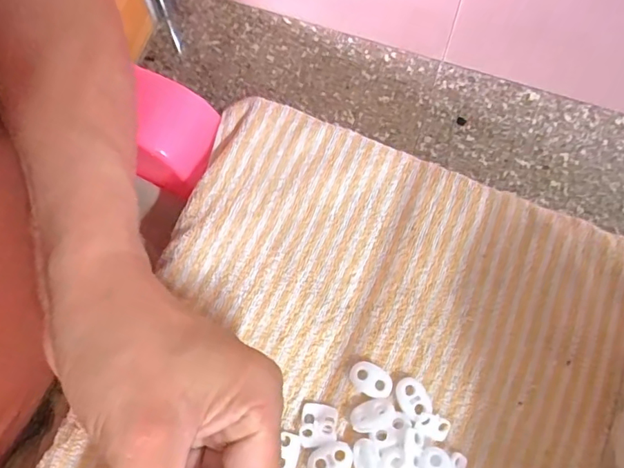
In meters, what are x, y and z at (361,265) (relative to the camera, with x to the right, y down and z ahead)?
(0.028, 0.018, 0.278)

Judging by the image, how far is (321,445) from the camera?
0.248 metres

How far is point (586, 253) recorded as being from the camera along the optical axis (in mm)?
281

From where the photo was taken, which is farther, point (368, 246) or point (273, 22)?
point (273, 22)

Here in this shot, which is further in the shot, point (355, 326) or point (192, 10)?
point (192, 10)

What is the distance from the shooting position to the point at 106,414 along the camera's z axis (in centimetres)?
16.8

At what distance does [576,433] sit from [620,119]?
0.838m

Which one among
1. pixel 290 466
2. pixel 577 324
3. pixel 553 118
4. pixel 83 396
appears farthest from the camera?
pixel 553 118

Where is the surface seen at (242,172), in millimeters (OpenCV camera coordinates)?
(-41, -36, 294)

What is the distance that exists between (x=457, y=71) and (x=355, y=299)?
2.506 feet

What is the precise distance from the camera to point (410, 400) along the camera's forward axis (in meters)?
0.253

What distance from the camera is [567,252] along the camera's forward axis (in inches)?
11.01

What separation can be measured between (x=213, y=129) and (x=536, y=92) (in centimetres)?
78.5

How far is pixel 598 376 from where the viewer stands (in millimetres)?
263

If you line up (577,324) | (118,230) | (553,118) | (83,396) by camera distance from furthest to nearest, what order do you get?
1. (553,118)
2. (577,324)
3. (118,230)
4. (83,396)

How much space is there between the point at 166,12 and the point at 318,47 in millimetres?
283

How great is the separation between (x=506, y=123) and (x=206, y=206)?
742 mm

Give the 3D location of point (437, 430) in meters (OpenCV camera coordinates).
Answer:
(0.063, 0.099, 0.251)

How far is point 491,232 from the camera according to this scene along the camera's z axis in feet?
0.933

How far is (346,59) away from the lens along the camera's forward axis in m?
0.906

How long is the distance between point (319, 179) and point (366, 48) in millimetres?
701

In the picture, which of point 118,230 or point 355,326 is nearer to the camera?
point 118,230

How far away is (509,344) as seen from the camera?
0.266 metres
